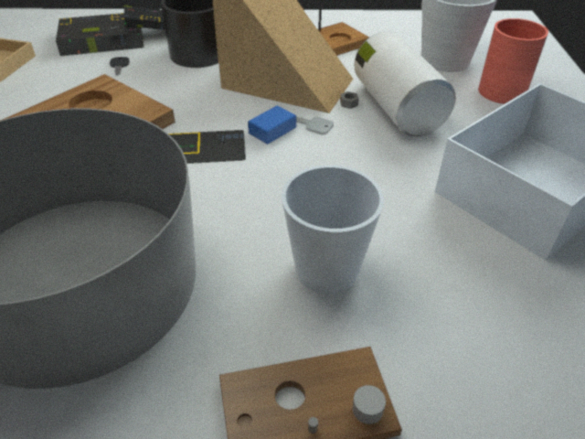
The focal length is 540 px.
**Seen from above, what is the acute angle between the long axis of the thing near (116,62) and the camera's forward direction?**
7 deg

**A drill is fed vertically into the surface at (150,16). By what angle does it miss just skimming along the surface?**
79 deg

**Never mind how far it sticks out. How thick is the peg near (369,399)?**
1.9 cm

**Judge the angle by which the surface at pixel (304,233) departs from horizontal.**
82 deg

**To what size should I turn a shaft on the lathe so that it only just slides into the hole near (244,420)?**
0.9 cm

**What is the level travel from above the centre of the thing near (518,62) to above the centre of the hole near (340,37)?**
21.9 cm

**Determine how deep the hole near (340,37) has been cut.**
0.5 cm

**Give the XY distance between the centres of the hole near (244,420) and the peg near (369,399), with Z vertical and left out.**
7.7 cm

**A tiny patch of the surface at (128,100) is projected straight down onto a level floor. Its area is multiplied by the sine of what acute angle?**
90 deg

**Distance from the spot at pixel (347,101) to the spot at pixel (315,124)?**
5.4 cm

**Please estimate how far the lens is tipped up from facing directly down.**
47 deg

